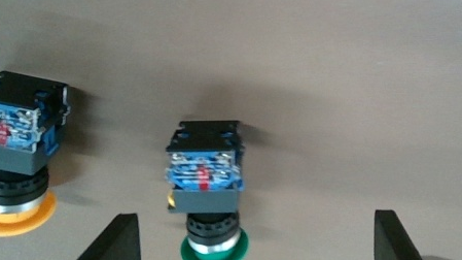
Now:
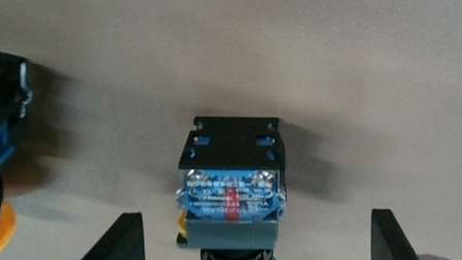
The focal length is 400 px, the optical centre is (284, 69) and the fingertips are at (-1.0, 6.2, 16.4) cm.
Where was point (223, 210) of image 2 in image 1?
[197, 182]
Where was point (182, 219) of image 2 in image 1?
[170, 190]
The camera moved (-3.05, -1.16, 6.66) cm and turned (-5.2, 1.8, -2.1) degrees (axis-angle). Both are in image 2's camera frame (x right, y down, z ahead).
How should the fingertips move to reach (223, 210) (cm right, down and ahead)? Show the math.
Same point in image 1: (197, 182)
Lens distortion: small
With the camera's turn undone = (197, 182) rotated by (5.2, -1.8, 2.1) degrees = (182, 141)
Parallax in y = 141 - 210 = -69 px
Pixels from centre = 141 - 69 = 72 px
Depth = (focal length · move down - pixels from centre · move ahead) / parallax = (400 · (-1.16) - 72 · 6.66) / (-69) = (-464 - 479.52) / (-69) = -943.52 / (-69) = 13.7 cm
Right of the camera = (x - centre x) · depth / focal length = (223 - 284) · 13.7 / 400 = -2.1 cm
Down from the camera = (y - centre y) · depth / focal length = (210 - 69) · 13.7 / 400 = 4.8 cm
Offset = (right, down, depth) - fingertips = (-2.1, 4.8, 13.7) - (-1.0, 6.2, 16.4) = (-1.1, -1.4, -2.7) cm
Would closing now pinch that exact spot? maybe
